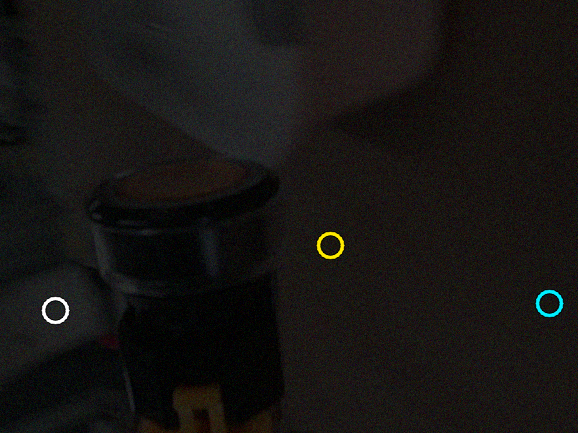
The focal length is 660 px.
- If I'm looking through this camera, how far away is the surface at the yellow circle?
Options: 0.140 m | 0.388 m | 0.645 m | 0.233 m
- 0.645 m
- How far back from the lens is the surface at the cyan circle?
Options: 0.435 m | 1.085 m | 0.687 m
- 0.435 m
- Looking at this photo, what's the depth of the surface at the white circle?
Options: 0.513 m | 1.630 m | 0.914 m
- 0.914 m
